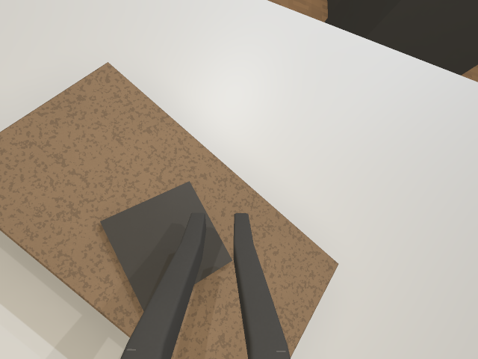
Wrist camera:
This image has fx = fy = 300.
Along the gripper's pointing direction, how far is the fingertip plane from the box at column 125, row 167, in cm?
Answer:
Roughly 2.9 centimeters ahead of the tips.
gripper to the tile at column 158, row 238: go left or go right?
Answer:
Left, I think.
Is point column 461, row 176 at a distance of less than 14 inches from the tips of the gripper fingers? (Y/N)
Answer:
Y
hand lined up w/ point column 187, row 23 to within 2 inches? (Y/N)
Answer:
N
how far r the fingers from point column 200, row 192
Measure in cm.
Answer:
Around 3.2 centimeters to point column 200, row 192.
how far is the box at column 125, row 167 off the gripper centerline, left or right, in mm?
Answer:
Around 55 millimeters to the left.
